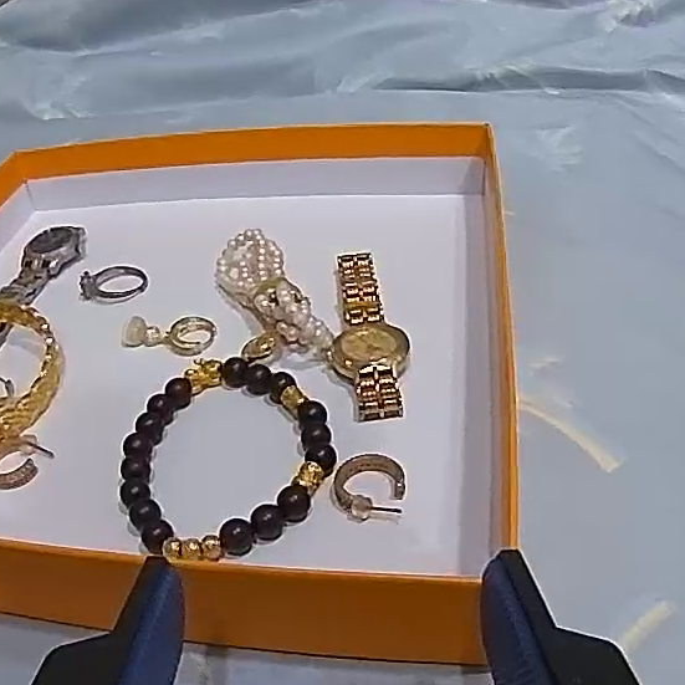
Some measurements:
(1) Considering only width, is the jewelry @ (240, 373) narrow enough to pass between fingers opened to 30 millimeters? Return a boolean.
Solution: False
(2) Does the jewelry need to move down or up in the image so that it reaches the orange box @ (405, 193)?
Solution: Up.
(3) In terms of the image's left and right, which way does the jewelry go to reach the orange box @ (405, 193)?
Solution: Right.
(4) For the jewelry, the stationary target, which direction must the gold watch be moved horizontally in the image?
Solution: Left.
